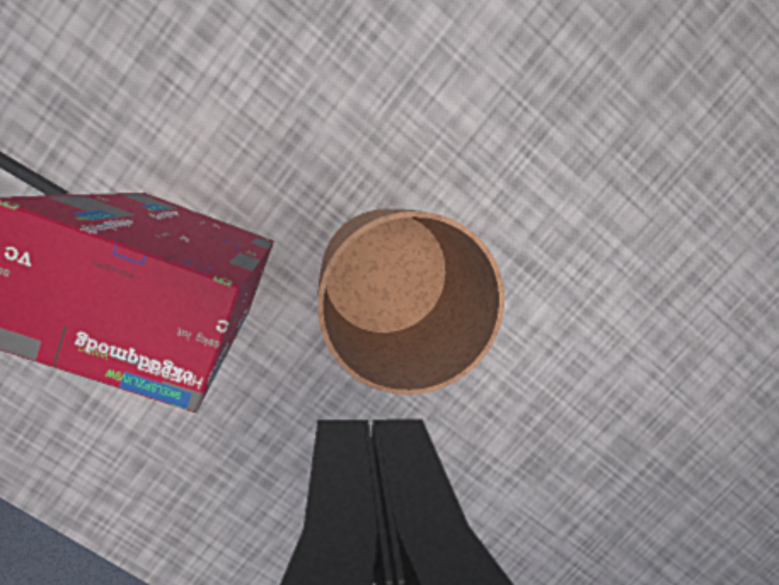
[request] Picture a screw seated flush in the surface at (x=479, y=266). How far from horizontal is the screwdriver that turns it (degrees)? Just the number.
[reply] 1
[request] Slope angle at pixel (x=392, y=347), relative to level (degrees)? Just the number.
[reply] 88
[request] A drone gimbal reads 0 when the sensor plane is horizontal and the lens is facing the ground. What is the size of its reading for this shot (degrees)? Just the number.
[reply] 15
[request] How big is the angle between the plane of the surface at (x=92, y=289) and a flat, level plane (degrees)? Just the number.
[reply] 0
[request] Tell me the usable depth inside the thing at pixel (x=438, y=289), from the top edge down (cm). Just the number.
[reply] 7.4
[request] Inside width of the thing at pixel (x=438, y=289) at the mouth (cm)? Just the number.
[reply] 6.9
